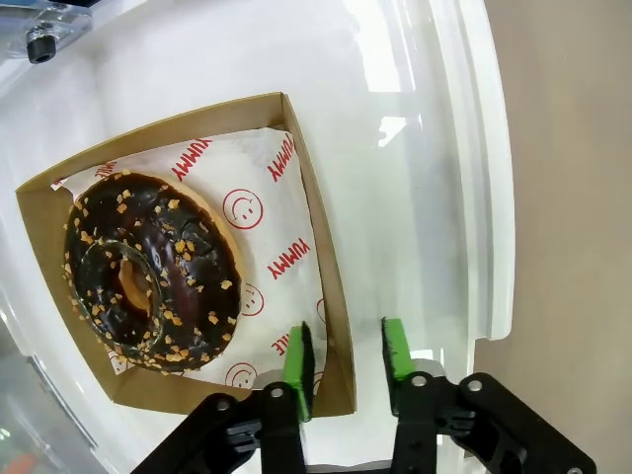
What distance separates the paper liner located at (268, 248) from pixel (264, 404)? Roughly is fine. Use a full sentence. Measured in 3D, the distance from the paper liner located at (268, 248) to pixel (264, 404) is 0.07 meters.
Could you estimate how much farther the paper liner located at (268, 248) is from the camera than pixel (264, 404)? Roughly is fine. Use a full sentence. The paper liner located at (268, 248) is more remote from the camera than pixel (264, 404) by 0.05 meters.
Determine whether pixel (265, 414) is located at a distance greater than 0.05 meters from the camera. Yes.
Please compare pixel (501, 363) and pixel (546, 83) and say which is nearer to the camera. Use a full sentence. Of pixel (501, 363) and pixel (546, 83), nearest the camera position is pixel (546, 83).
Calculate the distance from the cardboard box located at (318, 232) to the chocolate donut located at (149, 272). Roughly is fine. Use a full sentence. A string stretched from the cardboard box located at (318, 232) to the chocolate donut located at (149, 272) would measure 0.07 meters.
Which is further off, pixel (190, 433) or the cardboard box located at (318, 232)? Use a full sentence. For pixel (190, 433) versus the cardboard box located at (318, 232), the deeper object is the cardboard box located at (318, 232).
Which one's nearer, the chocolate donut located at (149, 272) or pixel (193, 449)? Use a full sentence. From the camera's viewpoint, the closer of the chocolate donut located at (149, 272) and pixel (193, 449) is pixel (193, 449).
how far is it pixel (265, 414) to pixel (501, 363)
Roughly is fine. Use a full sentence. Between pixel (265, 414) and pixel (501, 363), the distance is 0.14 meters.
